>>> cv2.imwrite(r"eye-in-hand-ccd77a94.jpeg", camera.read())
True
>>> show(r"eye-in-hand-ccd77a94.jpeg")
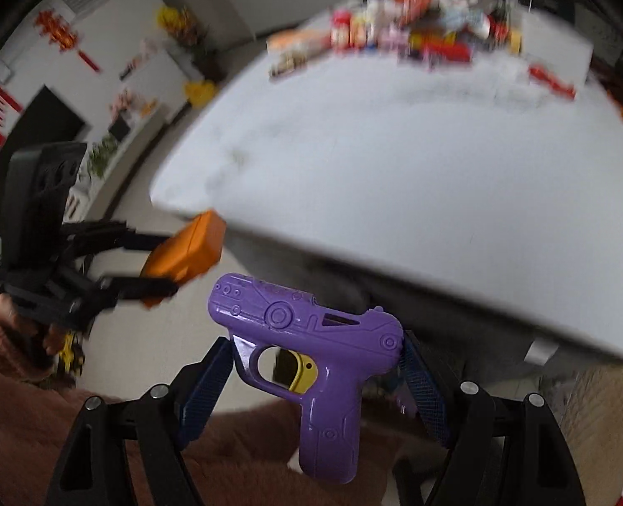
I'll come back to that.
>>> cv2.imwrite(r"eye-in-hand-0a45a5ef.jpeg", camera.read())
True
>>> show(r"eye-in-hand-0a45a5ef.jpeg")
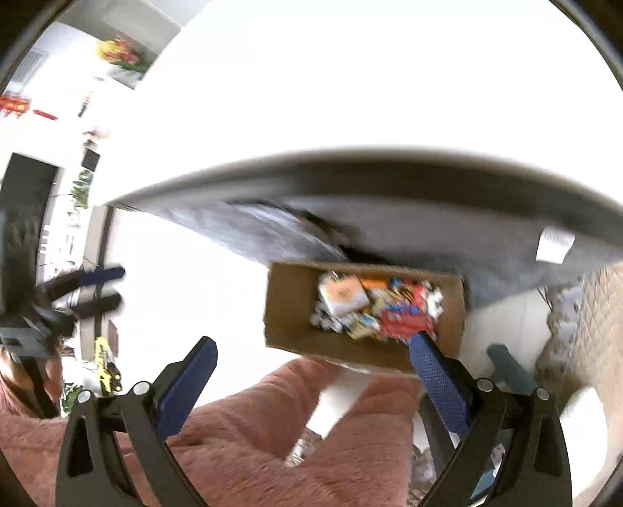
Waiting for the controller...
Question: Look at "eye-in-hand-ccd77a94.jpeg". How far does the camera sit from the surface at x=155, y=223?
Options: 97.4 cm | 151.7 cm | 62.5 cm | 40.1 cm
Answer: 151.7 cm

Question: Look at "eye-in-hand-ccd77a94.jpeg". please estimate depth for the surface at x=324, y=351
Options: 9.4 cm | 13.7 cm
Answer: 9.4 cm

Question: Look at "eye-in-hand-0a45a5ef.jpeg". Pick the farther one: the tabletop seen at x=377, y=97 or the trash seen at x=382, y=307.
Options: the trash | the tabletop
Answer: the trash

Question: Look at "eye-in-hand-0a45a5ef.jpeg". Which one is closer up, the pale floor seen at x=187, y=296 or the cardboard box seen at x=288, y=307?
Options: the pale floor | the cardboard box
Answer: the cardboard box

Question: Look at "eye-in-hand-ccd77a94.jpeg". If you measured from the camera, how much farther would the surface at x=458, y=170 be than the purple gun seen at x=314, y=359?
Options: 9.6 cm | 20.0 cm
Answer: 9.6 cm

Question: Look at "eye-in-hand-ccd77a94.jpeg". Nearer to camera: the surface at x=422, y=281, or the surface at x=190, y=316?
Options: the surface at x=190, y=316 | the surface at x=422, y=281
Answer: the surface at x=422, y=281

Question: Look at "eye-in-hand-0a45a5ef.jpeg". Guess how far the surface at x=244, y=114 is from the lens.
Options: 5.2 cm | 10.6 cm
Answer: 10.6 cm

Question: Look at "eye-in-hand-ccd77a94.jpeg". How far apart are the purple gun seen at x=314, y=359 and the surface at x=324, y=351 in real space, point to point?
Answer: 0.6 cm

